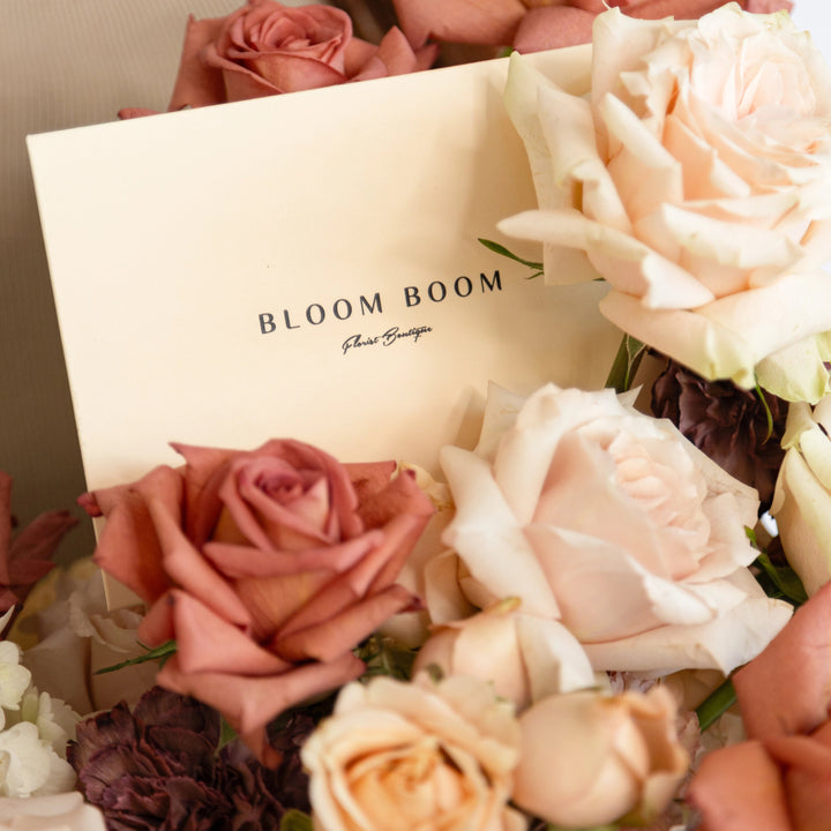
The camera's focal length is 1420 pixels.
Measured from the camera, the peach rose near <611, 533> is 41 centimeters away.
Measured from the camera, the cream gift box is 47 centimeters away.
Measured from the camera, the dusty pink rose near <262, 568> is 38 centimeters away.
